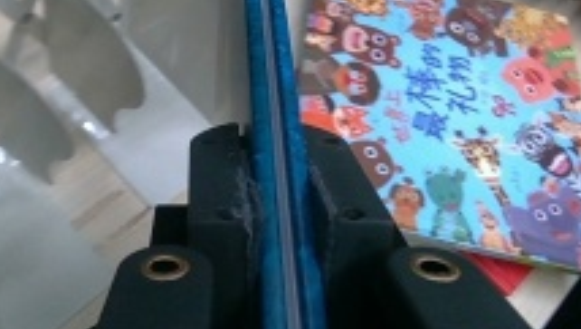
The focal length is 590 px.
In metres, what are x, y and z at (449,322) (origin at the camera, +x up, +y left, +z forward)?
(-0.016, -0.016, 0.065)

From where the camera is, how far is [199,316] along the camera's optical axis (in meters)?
0.063

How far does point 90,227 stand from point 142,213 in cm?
3.9

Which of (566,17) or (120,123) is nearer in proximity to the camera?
(120,123)

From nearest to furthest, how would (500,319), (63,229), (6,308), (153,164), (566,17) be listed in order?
(500,319) → (6,308) → (63,229) → (153,164) → (566,17)

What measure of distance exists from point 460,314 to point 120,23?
44.5 centimetres

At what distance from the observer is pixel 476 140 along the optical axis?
50.2 centimetres

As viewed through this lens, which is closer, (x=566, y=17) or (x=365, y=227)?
(x=365, y=227)

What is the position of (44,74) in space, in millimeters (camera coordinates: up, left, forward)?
(72, 199, 452)

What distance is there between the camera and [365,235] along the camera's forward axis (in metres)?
0.078

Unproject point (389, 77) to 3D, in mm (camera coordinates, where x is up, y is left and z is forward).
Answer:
(74, -82, 510)

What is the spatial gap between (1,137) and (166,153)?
0.124 meters

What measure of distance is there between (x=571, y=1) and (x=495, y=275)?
0.349 metres

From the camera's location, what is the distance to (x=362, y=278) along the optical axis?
8.0cm

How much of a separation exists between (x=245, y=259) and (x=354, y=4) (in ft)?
1.611

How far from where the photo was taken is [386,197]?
453 millimetres

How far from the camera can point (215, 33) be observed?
395 mm

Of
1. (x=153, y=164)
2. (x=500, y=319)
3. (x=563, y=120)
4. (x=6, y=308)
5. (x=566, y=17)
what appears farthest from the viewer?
(x=566, y=17)

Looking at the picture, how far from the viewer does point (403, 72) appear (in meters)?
0.516

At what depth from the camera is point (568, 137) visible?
531 mm

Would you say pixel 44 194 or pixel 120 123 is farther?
pixel 120 123

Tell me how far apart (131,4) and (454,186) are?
11.33 inches

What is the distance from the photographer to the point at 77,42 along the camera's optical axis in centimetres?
37.4
